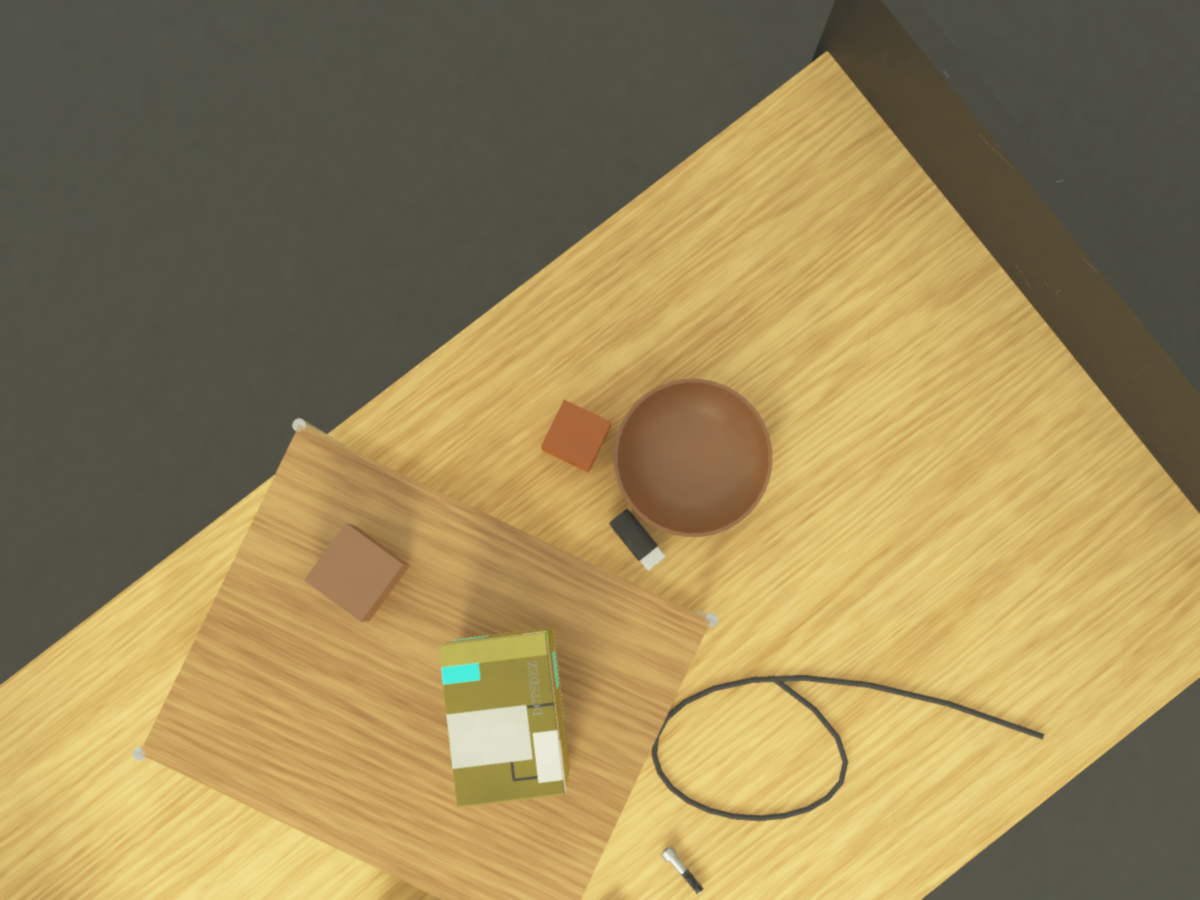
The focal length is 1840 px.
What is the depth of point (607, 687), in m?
1.234
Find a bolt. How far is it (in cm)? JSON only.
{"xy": [681, 868], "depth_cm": 140.6}
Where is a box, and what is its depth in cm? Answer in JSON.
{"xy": [505, 717], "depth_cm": 106.9}
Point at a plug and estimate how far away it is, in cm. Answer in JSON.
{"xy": [636, 539], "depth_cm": 141.8}
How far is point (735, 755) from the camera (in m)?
1.422
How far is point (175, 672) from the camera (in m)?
1.428
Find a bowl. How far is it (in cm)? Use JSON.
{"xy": [693, 457], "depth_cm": 143.7}
